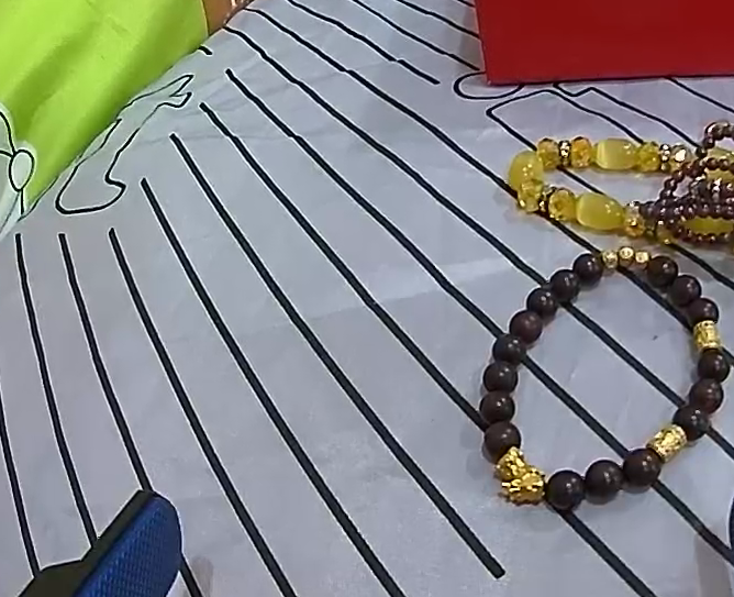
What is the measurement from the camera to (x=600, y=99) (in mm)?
221

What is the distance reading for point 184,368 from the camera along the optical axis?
0.179 m

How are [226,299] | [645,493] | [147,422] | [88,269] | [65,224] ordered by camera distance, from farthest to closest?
[65,224] > [88,269] > [226,299] > [147,422] > [645,493]

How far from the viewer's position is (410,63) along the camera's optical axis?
0.262 meters

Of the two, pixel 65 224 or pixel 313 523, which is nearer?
pixel 313 523

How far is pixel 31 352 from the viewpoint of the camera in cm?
19.7

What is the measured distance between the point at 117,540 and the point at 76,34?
0.882ft

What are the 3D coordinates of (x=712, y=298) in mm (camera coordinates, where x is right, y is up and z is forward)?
(86, 0, 154)

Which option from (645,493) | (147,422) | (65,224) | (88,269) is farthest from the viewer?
(65,224)

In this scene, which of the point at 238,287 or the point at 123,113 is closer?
the point at 238,287

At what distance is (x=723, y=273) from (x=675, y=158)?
0.045m

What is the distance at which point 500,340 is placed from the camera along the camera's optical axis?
0.510 feet

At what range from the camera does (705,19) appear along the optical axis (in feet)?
0.648

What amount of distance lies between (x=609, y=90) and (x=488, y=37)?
0.155 ft

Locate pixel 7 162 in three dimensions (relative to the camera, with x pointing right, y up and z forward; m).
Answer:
(-0.166, 0.061, 0.274)

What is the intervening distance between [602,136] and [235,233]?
4.77 inches

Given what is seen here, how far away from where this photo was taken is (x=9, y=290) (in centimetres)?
22.2

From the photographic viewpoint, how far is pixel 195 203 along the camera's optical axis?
0.747ft

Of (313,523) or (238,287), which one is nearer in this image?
(313,523)

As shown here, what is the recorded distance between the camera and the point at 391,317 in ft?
0.574

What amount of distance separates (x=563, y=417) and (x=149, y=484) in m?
0.099

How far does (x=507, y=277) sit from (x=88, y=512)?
0.407 feet

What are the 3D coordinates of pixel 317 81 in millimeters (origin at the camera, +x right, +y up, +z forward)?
(-22, 89, 269)
